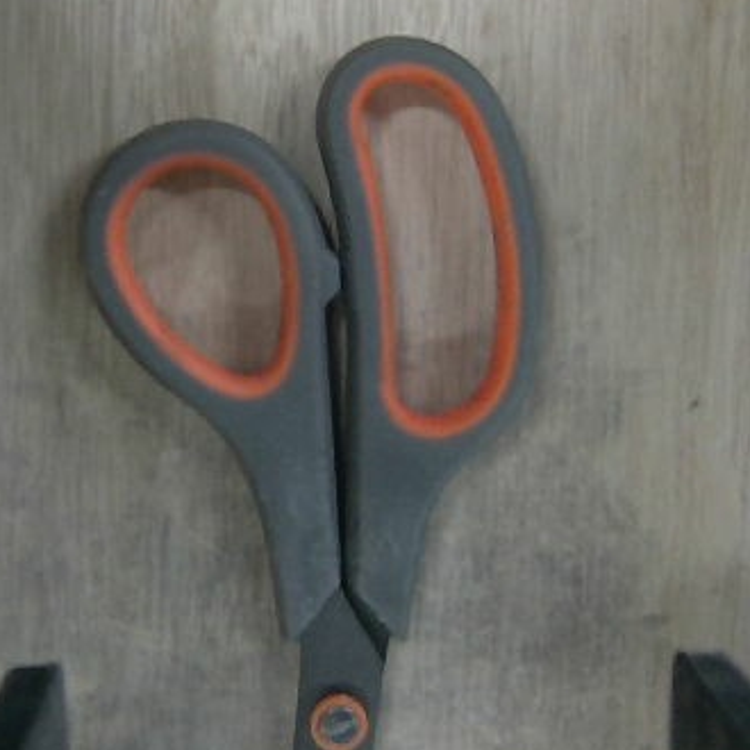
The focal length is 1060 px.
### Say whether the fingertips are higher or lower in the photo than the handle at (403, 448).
Lower.

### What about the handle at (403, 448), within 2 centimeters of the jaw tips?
No.

